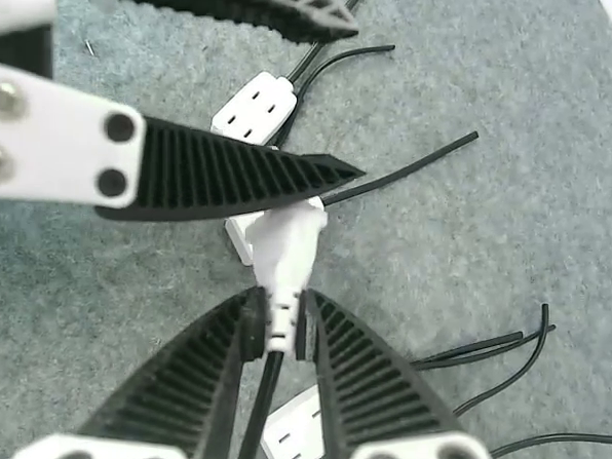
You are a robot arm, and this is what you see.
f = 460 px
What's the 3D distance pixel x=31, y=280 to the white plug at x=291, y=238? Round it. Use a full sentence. The distance from pixel x=31, y=280 to the white plug at x=291, y=238 is 19 centimetres.
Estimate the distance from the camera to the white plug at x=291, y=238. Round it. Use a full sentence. The camera sees the white plug at x=291, y=238 at a depth of 12 centimetres.
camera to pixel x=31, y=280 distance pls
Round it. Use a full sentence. From where the picture was taken, pixel x=31, y=280 is about 24 centimetres away.
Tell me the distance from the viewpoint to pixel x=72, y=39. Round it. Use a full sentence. Pixel x=72, y=39 sits 27 centimetres from the camera.
